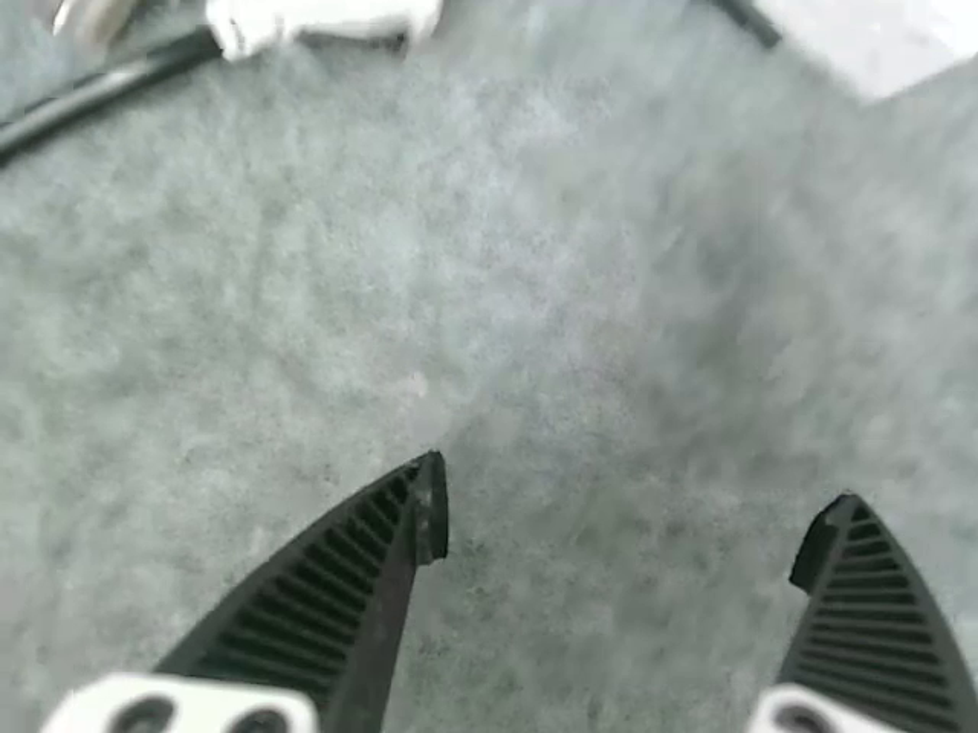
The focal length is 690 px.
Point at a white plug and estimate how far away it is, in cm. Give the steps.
Position in the image: (246, 26)
Edges: (213, 30), (433, 30)
Size in pixels = 433 - 213 = 220 px
True size ≈ 4.1 cm
Depth = focal length × true size / size in pixels = 690 × 4.1 / 220 = 12.9 cm
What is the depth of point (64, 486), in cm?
12.1
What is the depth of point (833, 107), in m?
0.160
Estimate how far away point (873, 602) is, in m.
0.093
